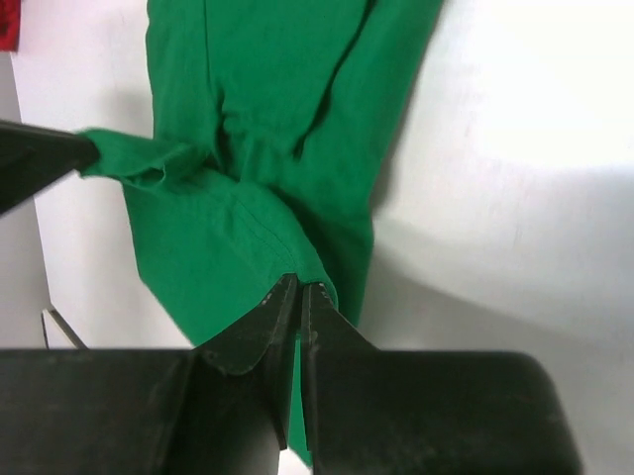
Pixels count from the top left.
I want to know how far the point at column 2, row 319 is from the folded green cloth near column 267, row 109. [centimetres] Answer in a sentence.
The real-world distance between the point at column 2, row 319 and the folded green cloth near column 267, row 109 is approximately 76.8 cm.
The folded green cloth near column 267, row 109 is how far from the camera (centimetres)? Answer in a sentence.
From where the picture was taken, the folded green cloth near column 267, row 109 is about 21.7 cm away.
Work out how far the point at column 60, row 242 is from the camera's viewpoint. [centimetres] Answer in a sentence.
From where the picture was taken, the point at column 60, row 242 is about 60.3 cm away.
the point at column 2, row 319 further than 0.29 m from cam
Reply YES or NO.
YES
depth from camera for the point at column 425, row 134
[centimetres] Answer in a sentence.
The range from the camera to the point at column 425, row 134 is 16.5 cm.
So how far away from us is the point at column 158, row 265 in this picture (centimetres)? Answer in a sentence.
The point at column 158, row 265 lies at roughly 33.2 cm from the camera.
